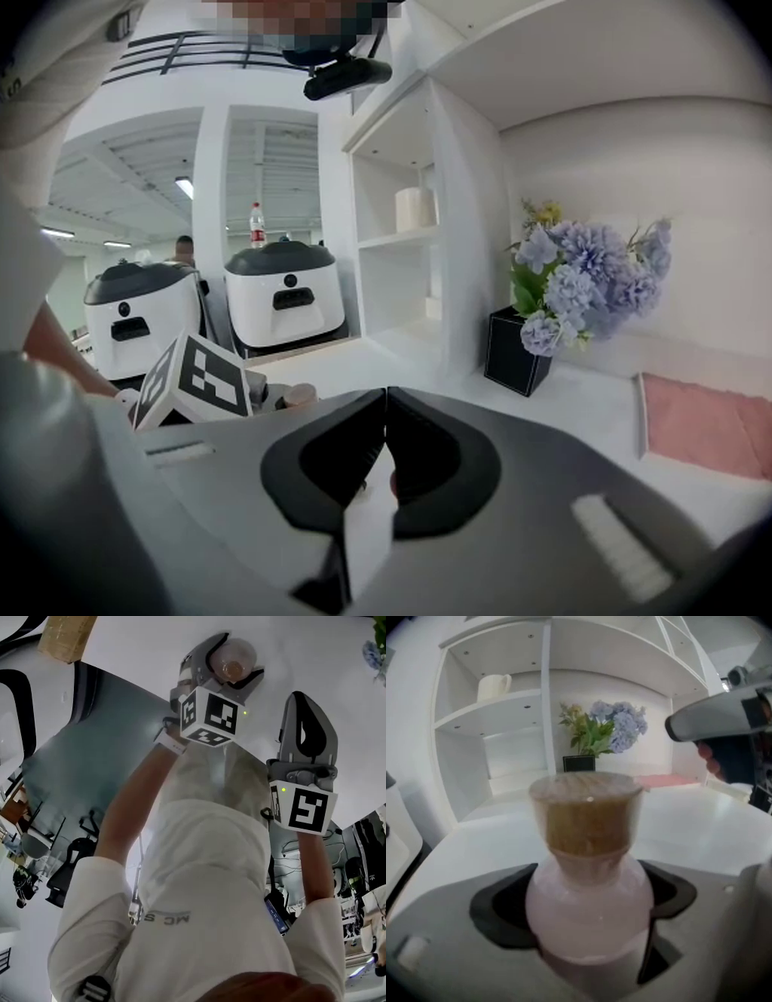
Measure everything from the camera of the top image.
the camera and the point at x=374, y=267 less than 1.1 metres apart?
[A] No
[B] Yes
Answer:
[B] Yes
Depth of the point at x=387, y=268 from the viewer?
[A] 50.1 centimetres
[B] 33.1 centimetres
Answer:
[A] 50.1 centimetres
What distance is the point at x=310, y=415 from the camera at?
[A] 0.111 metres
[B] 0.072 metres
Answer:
[B] 0.072 metres
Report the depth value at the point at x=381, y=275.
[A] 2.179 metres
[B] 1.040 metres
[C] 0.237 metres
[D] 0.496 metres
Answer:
[D] 0.496 metres
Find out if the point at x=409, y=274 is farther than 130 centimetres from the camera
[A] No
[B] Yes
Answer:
[A] No
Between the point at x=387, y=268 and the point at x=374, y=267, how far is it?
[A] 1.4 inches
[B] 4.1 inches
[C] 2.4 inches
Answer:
[A] 1.4 inches
